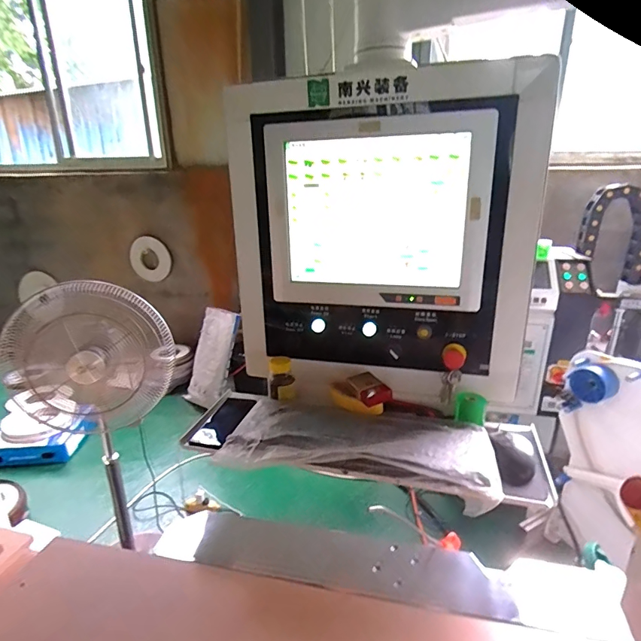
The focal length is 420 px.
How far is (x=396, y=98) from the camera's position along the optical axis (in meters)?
0.748

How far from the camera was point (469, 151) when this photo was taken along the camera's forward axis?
0.740 m

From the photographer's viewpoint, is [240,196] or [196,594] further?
[240,196]

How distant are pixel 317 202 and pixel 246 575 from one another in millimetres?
658

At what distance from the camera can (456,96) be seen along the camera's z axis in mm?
730

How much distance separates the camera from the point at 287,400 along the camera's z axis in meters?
0.881

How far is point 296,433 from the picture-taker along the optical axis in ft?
2.442

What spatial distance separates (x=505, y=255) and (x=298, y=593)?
0.645m

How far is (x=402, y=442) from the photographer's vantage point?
0.699 metres

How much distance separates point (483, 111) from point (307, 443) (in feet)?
2.107

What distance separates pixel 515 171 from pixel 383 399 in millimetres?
467

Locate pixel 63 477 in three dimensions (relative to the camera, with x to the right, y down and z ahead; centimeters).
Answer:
(-125.0, 76.3, 204.3)

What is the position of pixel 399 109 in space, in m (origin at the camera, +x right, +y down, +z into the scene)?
(0.141, -0.379, 0.755)

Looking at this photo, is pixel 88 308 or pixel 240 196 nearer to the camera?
pixel 240 196

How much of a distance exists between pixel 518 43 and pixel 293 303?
5.010ft

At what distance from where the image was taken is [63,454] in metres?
2.124

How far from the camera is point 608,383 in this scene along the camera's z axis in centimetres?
145.4

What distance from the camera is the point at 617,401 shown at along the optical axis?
1.447 metres

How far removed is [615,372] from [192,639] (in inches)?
58.82

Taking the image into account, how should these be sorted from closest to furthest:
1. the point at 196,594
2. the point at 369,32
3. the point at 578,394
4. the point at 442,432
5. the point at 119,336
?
the point at 196,594
the point at 442,432
the point at 369,32
the point at 119,336
the point at 578,394

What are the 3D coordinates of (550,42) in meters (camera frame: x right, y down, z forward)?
(0.926, -1.120, 1.691)

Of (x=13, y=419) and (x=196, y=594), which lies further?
(x=13, y=419)

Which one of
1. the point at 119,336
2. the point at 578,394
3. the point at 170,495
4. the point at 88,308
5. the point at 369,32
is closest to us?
the point at 369,32
